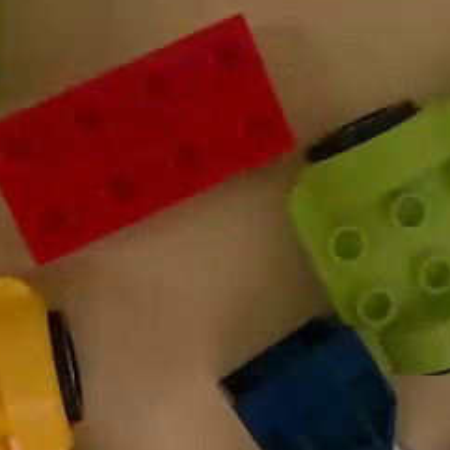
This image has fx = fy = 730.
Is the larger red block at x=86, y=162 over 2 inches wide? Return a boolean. false
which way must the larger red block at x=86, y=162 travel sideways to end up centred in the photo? right
